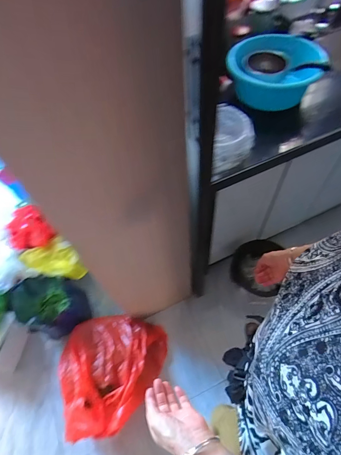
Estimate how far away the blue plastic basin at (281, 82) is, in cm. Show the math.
Endpoints: (225, 64), (329, 64)
True span ≈ 37.5 cm
Span in the image = 329 - 225 = 104 px
Focal length ≈ 280 px
Depth = focal length · true span / span in the image = 280 · 37.5 / 104 = 101.0 cm
